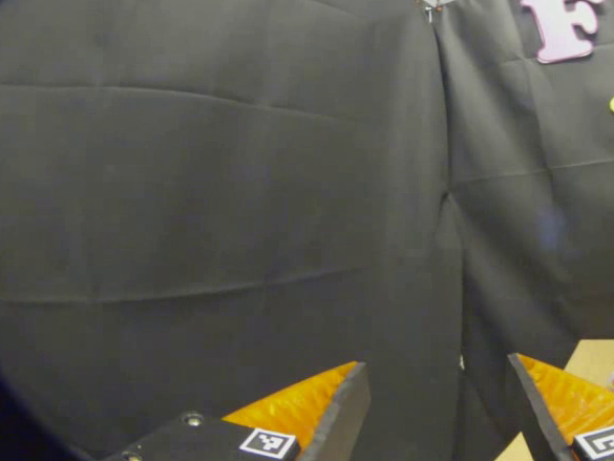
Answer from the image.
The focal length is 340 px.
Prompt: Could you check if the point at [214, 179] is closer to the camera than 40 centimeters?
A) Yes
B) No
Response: B

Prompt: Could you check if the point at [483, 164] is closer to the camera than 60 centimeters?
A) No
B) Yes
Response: A

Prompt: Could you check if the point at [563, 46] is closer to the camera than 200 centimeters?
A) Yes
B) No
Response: A

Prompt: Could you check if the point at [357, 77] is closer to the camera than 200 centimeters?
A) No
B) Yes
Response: B

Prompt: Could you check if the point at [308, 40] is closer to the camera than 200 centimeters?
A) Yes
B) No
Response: A

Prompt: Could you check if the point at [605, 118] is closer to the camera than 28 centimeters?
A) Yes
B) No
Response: B

